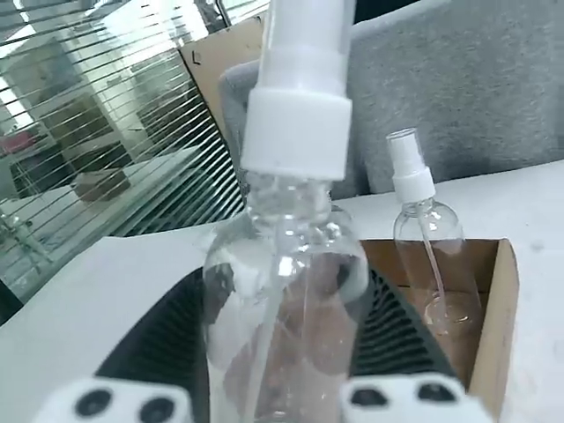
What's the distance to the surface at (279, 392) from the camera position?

10.2 cm

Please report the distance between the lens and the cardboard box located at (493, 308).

22.8 cm

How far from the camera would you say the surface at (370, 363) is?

8.8 cm

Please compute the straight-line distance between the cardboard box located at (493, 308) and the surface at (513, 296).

5.2 cm

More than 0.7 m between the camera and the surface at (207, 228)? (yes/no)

no

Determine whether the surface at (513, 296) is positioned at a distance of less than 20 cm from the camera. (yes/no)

no

